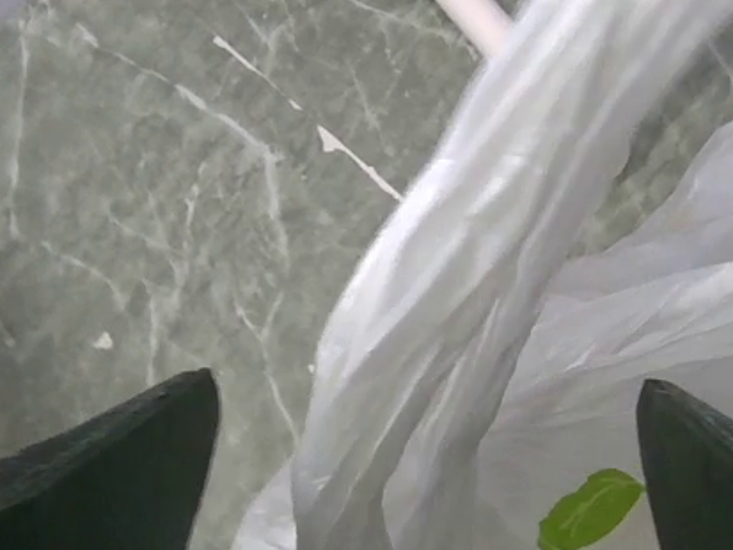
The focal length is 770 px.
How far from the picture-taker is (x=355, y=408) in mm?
132

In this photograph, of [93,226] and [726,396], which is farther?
[93,226]

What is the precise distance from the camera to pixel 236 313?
0.44 meters

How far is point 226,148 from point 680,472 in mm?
409

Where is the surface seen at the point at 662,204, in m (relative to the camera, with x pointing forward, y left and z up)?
(0.371, -0.149, 0.035)

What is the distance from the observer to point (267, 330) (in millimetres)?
432

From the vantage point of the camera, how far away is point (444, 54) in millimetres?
452

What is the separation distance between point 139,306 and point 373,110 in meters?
0.18

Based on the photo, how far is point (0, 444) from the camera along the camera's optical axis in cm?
46.9

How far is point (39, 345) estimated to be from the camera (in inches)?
19.08

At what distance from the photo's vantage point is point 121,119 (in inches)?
20.63

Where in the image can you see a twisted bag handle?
[471, 281]

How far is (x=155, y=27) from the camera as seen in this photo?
1.777ft

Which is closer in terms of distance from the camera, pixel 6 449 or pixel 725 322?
pixel 725 322

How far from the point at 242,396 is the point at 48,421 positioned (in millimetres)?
124

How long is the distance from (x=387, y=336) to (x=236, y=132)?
379 mm

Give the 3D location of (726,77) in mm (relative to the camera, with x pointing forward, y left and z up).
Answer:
(385, -189, 104)

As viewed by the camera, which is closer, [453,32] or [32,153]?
[453,32]
